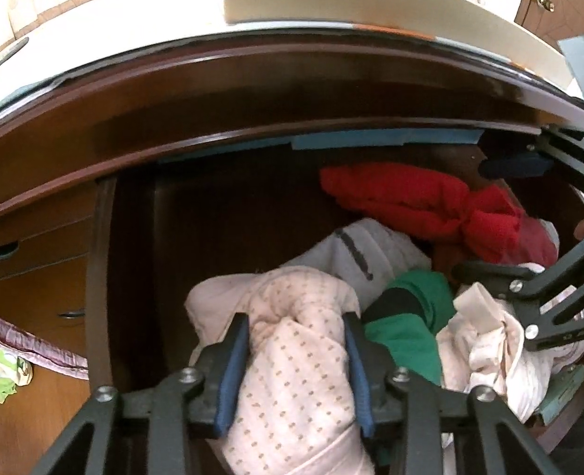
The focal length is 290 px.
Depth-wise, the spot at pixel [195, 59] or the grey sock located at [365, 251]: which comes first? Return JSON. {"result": "spot at pixel [195, 59]"}
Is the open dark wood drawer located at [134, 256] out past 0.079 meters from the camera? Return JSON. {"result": true}
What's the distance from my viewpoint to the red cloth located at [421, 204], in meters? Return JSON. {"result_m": 0.174}
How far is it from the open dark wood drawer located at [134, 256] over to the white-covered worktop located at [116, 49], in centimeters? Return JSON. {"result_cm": 11.0}
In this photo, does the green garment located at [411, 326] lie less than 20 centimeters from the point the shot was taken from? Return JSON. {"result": true}
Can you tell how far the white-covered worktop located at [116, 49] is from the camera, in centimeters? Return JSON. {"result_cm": 7.1}
